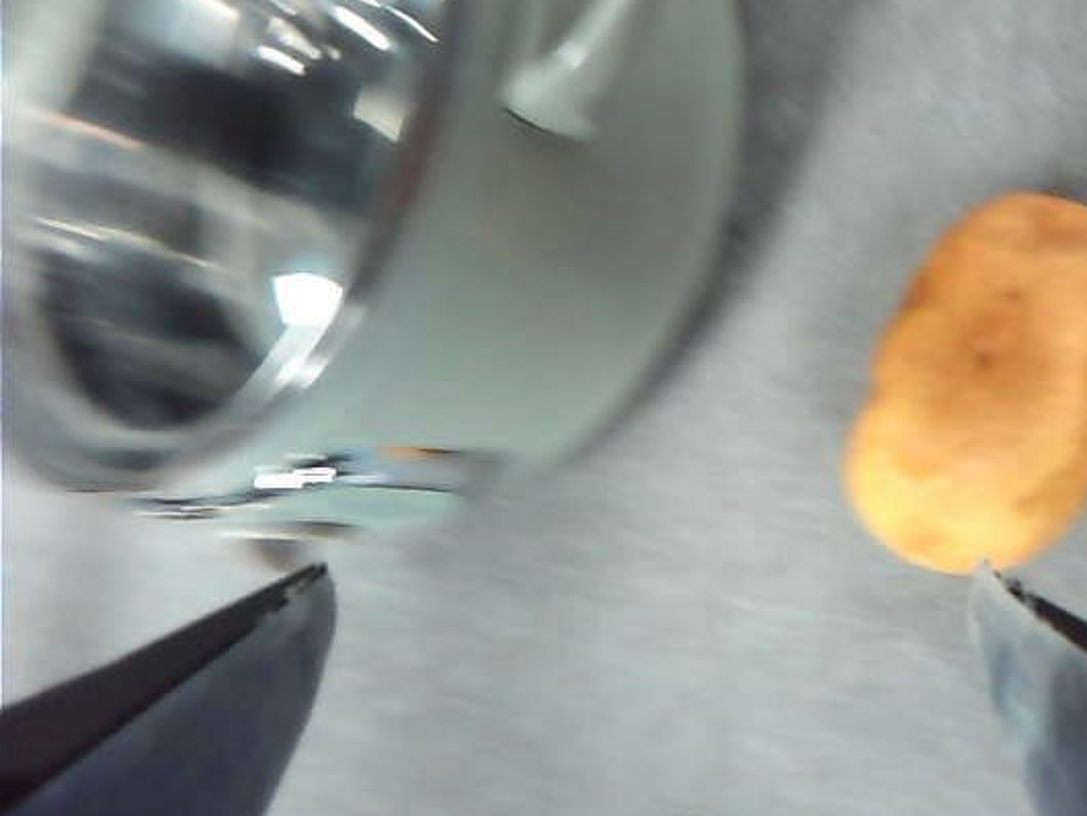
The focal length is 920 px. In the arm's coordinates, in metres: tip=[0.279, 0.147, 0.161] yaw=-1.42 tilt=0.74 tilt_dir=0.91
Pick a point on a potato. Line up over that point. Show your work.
Potato: at (1003, 382)
Spot straight below the gripper: (912, 571)
Offset right in the picture ≈ 0.028 m
Offset up in the picture ≈ 0.043 m
Picture right, in the arm's axes = (cos(yaw), sin(yaw)) = (cos(-1.42), sin(-1.42)) = (0.150, -0.989)
Picture up, in the arm's axes = (-sin(yaw), cos(yaw)) = (0.989, 0.150)
Move = offset right × picture right + offset up × picture up = 0.028 × (0.150, -0.989) + 0.043 × (0.989, 0.150) = (0.047, -0.021) m
Target = tip + move = (0.279, 0.147) + (0.047, -0.021) = (0.326, 0.126) m
Distance to move = √(0.047² + (-0.021)²) = 0.051 m
Lined up to begin with (within 0.02 m)? 0.051 ≥ 0.02, so no
